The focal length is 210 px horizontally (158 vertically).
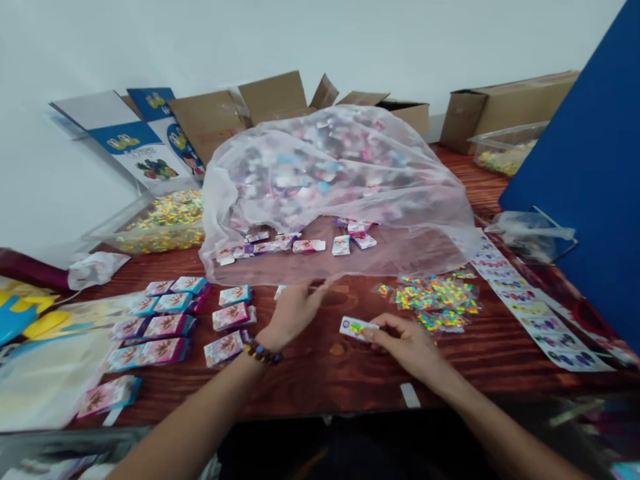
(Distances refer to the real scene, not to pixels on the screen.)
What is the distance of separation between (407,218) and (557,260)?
0.301 meters

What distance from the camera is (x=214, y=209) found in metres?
0.516

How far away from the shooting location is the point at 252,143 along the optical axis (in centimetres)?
66.0

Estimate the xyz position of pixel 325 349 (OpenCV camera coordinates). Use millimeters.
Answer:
(9, 240, 350)

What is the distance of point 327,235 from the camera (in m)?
0.578

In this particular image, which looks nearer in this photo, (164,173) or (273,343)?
(273,343)

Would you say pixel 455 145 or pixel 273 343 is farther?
pixel 455 145

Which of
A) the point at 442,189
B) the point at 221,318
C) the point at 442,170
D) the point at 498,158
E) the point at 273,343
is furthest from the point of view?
the point at 498,158

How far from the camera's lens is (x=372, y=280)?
1.451 feet

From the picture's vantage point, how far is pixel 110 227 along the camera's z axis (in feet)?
2.231

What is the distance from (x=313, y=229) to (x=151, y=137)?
724 millimetres

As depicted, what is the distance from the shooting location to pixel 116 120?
681mm

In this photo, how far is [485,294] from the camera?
382 millimetres

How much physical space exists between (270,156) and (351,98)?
0.547 m

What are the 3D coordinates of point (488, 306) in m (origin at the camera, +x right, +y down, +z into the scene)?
(0.295, 0.155, 0.364)

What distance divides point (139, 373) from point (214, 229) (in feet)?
1.215

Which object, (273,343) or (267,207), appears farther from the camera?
(267,207)

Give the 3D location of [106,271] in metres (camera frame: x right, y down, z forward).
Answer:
(-0.570, 0.112, 0.567)

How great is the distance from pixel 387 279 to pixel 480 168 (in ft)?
2.291

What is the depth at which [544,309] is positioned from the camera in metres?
0.346

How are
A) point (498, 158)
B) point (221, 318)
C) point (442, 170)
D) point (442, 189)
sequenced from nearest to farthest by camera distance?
point (221, 318)
point (442, 189)
point (442, 170)
point (498, 158)

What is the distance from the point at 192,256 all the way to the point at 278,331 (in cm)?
46.0

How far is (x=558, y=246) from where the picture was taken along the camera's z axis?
38.0 cm
